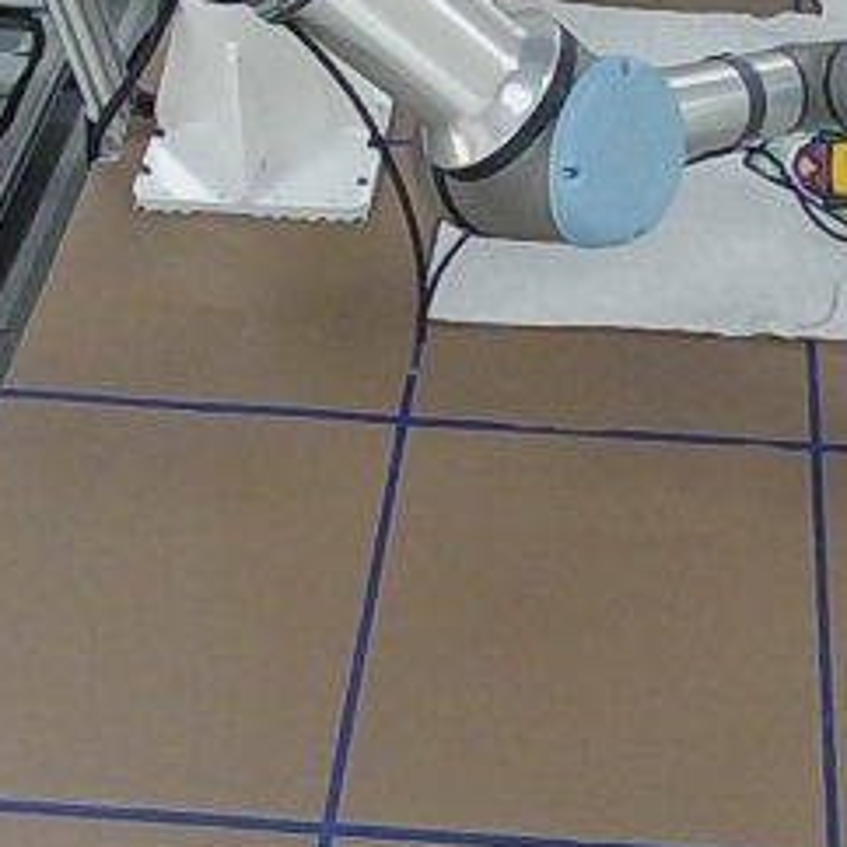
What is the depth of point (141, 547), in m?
1.17
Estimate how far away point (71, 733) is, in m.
1.07
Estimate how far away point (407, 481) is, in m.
1.22
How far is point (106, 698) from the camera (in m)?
1.09
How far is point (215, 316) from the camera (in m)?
1.34
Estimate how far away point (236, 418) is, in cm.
125.8
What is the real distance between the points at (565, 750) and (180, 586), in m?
0.38
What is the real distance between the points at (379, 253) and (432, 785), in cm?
60.1
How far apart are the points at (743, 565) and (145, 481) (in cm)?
56.3
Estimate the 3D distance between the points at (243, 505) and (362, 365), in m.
0.20
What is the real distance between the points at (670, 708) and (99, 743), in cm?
47.2
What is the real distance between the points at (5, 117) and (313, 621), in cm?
191.4
